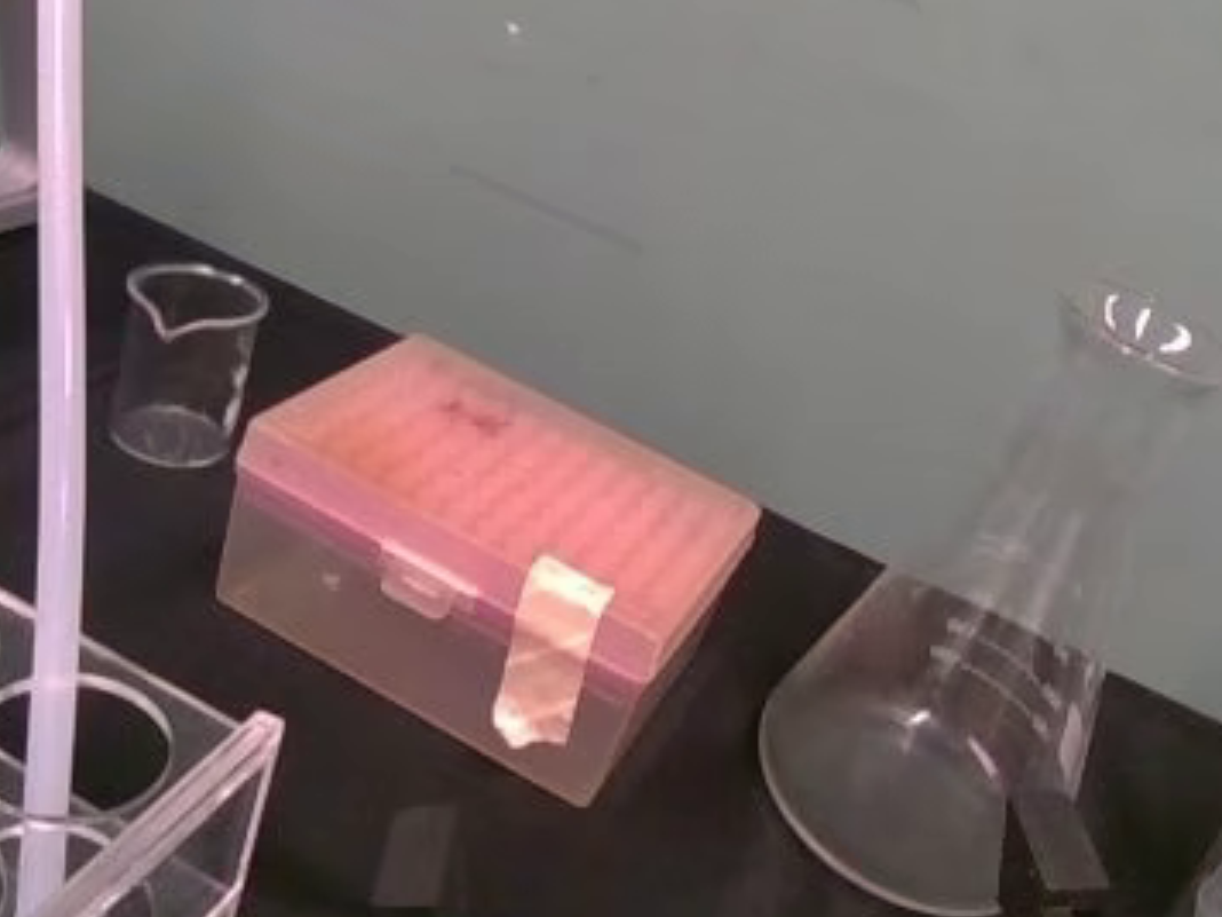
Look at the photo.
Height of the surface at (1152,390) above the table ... 5.6 in
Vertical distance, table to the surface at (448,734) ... 0.0 in
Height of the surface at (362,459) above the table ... 2.1 in
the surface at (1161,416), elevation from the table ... 5.4 in
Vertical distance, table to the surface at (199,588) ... 0.0 in
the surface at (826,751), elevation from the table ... 1.1 in
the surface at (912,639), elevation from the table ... 2.5 in
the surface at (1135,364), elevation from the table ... 5.7 in
